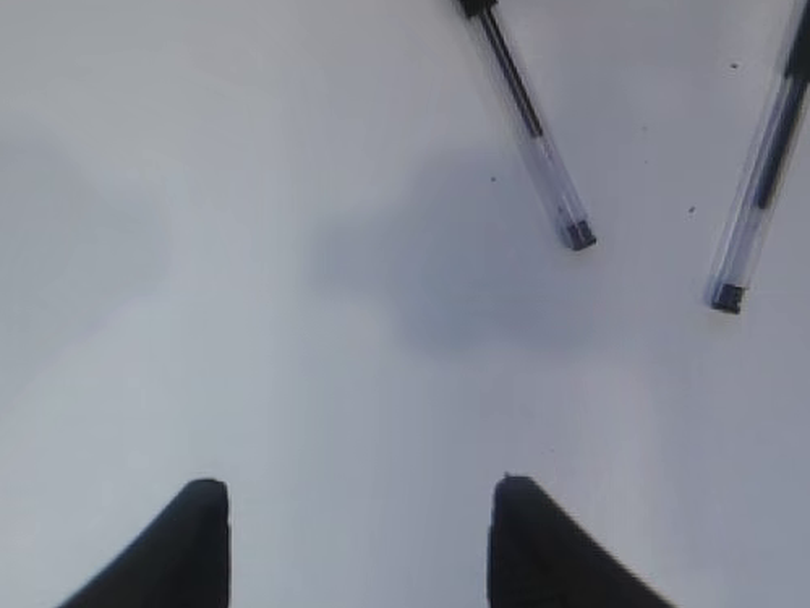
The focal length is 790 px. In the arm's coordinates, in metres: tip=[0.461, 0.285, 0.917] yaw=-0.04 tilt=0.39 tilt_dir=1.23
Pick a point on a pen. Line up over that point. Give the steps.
Pen: at (535, 128)
Where the gripper would land: (303, 423)
Offset right in the image ≈ 0.075 m
Offset up in the image ≈ 0.097 m
Image right, in the arm's axes = (cos(yaw), sin(yaw)) = (cos(-0.04), sin(-0.04)) = (0.999, -0.040)
Image up, in the arm's axes = (-sin(yaw), cos(yaw)) = (0.040, 0.999)
Move = offset right * image right + offset up * image up = 0.075 * (0.999, -0.040) + 0.097 * (0.040, 0.999) = (0.079, 0.094) m
Goal = tip + move = (0.461, 0.285) + (0.079, 0.094) = (0.540, 0.379) m
Length of the move = sqrt(0.079^2 + 0.094^2) = 0.123 m
Lined up before moving (within 0.02 m)? 0.123 >= 0.02, so no
